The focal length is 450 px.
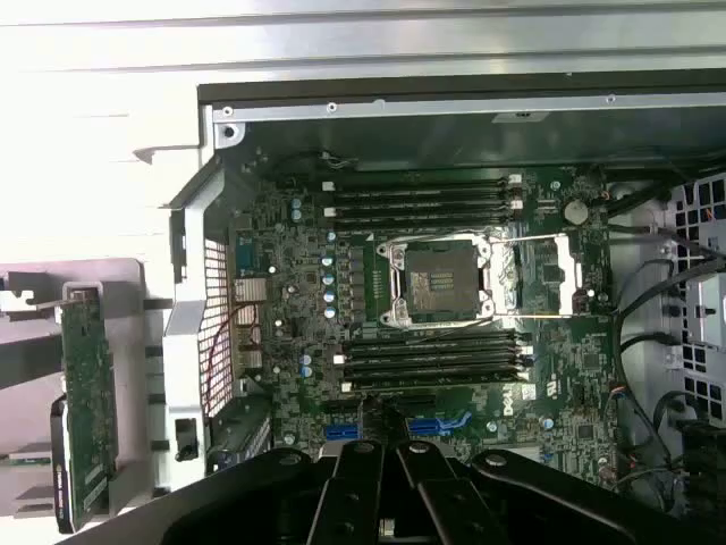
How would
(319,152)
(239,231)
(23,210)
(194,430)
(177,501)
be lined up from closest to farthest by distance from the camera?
(177,501)
(194,430)
(319,152)
(239,231)
(23,210)

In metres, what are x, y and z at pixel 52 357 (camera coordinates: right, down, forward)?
(-0.244, 0.063, 0.349)

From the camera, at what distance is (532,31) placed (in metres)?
0.385

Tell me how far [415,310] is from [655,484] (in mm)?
240

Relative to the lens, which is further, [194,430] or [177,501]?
[194,430]

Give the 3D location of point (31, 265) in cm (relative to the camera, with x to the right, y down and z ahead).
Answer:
(-27.7, -1.1, 37.0)

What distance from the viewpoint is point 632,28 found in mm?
383

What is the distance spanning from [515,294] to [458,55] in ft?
0.692

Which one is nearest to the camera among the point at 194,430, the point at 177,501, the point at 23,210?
the point at 177,501

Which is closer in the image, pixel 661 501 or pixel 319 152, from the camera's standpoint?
pixel 319 152

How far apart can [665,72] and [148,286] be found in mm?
383

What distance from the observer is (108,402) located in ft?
1.121

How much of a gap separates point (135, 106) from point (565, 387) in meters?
0.360

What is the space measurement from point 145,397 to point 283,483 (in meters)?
0.328

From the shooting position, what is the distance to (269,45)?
0.381 meters

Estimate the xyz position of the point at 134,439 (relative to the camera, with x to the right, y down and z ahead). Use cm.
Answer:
(-19.0, 13.5, 36.9)

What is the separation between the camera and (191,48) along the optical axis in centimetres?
37.9

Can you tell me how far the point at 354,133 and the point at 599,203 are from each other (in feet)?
0.768

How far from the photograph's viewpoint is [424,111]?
8.48 inches

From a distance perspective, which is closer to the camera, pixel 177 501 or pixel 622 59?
pixel 177 501

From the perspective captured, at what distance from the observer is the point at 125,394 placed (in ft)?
1.212

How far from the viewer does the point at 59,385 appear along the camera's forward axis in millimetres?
368

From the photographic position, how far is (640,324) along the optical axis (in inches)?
14.93
